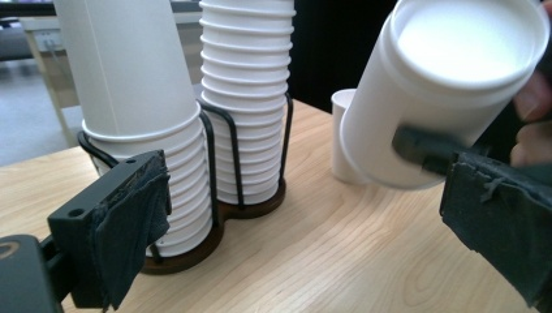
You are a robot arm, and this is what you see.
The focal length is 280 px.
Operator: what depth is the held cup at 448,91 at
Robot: Close to 119mm.
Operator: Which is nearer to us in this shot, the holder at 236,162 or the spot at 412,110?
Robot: Closer: the spot at 412,110
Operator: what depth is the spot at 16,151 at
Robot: That's 1614mm.
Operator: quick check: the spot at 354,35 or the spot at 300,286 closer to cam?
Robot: It looks like the spot at 300,286 is nearer.
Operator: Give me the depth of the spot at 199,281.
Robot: Looks like 255mm.
